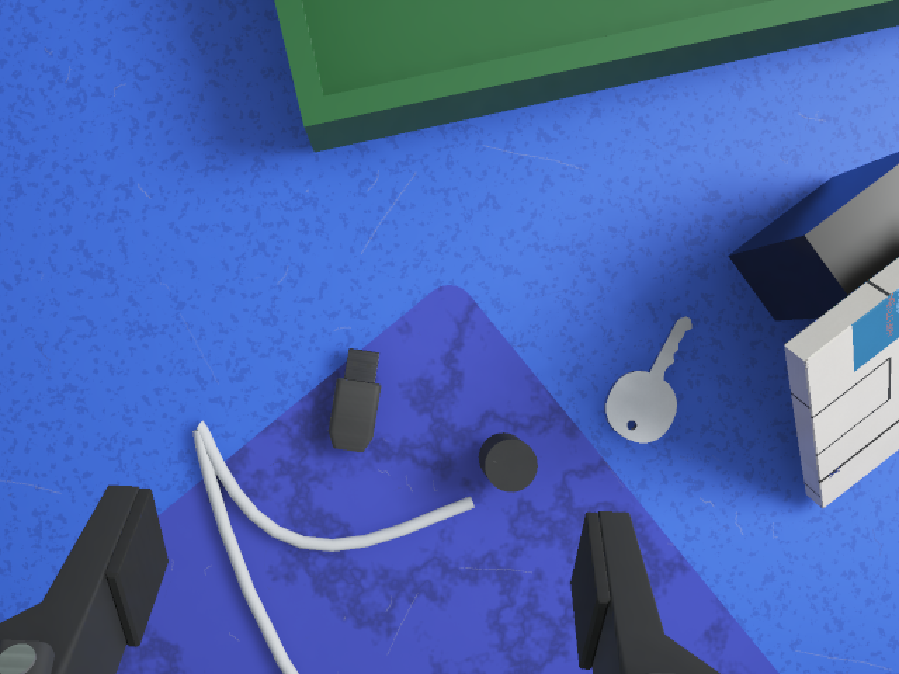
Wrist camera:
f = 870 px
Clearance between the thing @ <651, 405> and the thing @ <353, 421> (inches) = 3.5
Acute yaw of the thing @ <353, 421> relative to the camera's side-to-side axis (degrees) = 81
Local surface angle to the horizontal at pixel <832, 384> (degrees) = 46
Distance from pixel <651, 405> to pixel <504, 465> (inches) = 2.7
